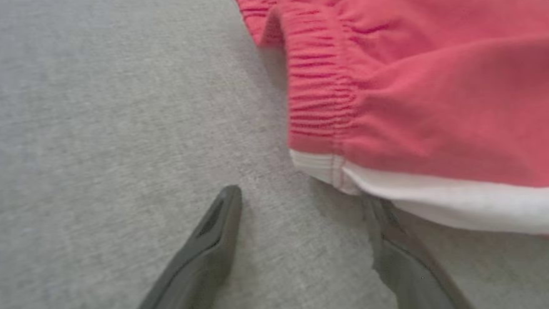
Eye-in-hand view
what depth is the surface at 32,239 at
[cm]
Depth: 8.8 centimetres.
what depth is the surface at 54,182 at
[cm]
Depth: 10.0 centimetres.
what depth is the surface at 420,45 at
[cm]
Depth: 10.4 centimetres.
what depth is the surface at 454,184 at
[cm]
Depth: 9.1 centimetres.
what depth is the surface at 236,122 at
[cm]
Depth: 13.0 centimetres.
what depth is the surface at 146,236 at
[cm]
Depth: 9.4 centimetres.
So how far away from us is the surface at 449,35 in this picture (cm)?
About 10.9 centimetres from the camera.
